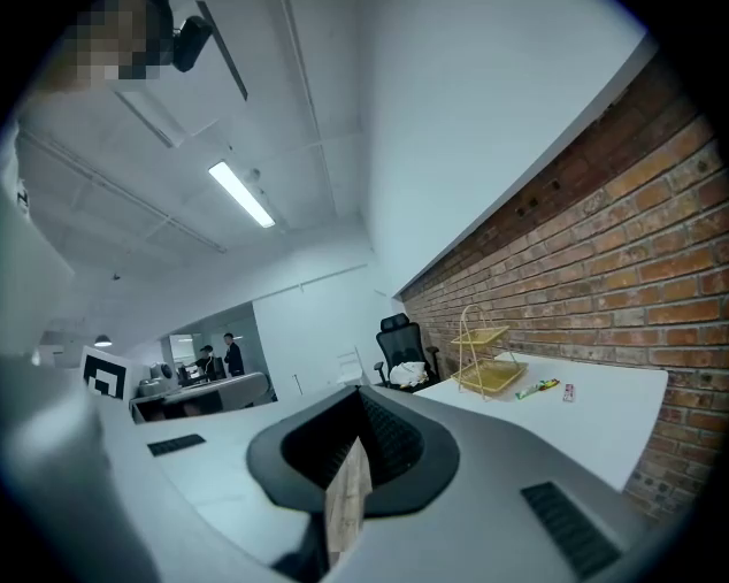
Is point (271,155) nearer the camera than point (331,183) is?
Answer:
yes
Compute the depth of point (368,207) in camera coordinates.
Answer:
roughly 2.49m
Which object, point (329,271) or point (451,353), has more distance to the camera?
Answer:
point (329,271)
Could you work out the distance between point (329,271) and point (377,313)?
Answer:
roughly 1.12m
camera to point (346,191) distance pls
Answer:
roughly 2.59m
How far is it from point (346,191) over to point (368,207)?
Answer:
roughly 0.49m
